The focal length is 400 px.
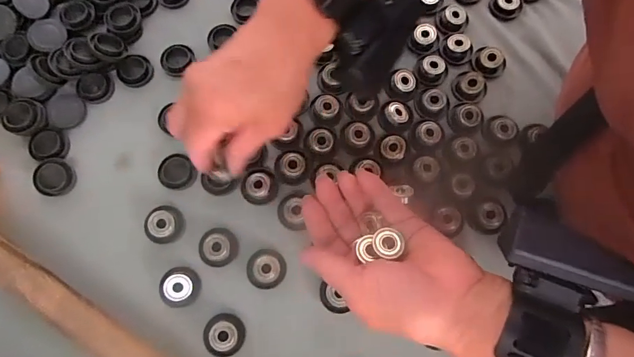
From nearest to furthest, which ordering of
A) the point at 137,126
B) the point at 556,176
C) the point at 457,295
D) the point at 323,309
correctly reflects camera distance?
the point at 457,295 < the point at 556,176 < the point at 323,309 < the point at 137,126

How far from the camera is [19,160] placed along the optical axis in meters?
0.357

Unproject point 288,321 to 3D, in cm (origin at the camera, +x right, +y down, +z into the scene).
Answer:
(-2.3, 11.6, 32.6)

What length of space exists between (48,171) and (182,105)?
0.591 feet

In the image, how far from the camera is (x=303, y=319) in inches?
12.89

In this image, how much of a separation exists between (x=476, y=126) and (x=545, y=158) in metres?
0.074

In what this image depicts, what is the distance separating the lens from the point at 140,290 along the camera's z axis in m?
0.321

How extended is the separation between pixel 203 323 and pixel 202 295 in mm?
22

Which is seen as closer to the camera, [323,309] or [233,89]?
[233,89]

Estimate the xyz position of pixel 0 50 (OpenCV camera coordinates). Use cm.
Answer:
(-29.4, -11.9, 37.4)

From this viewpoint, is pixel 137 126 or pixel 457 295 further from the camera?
pixel 137 126

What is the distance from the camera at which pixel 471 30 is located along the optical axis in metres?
0.406

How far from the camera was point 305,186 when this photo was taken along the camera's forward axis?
357 mm

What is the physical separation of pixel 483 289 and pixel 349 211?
0.324ft

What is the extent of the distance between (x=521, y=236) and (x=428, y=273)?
0.184ft

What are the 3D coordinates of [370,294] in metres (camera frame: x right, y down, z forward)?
(0.032, 0.068, 0.236)

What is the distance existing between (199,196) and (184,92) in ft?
0.407

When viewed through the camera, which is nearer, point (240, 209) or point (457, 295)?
point (457, 295)

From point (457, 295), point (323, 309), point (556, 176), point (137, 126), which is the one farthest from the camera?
point (137, 126)

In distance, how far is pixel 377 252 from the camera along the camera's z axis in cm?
26.6

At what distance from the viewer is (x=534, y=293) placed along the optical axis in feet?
0.736

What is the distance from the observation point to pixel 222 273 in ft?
1.095

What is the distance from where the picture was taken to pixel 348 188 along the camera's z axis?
0.928 feet
